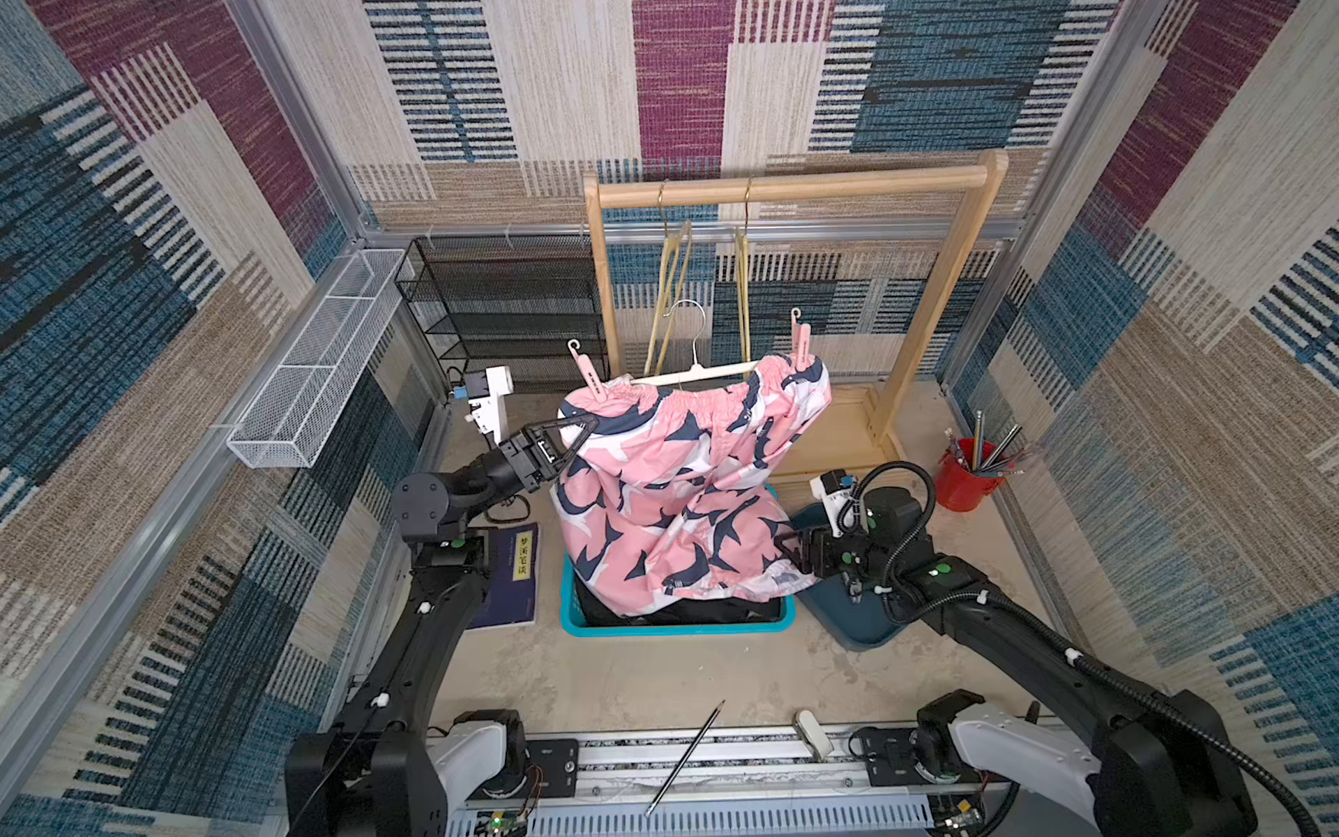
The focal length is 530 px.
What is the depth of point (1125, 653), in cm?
78.9
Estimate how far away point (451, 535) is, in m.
0.543
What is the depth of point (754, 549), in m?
0.825
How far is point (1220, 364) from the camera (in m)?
0.637
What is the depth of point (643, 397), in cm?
62.0
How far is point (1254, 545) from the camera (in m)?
0.608
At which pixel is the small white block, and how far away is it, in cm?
(807, 724), 75.3 cm
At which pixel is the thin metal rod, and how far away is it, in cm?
(688, 755), 76.1 cm
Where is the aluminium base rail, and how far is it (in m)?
(757, 780), 0.742 m
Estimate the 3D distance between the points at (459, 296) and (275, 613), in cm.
64.1
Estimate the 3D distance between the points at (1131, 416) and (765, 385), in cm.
56.2
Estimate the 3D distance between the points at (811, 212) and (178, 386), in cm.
95.4
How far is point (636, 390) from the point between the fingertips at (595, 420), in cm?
5.9
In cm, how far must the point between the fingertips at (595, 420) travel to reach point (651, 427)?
6.6
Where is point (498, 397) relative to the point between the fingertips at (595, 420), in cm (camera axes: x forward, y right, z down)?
-3.5, -10.3, -2.5
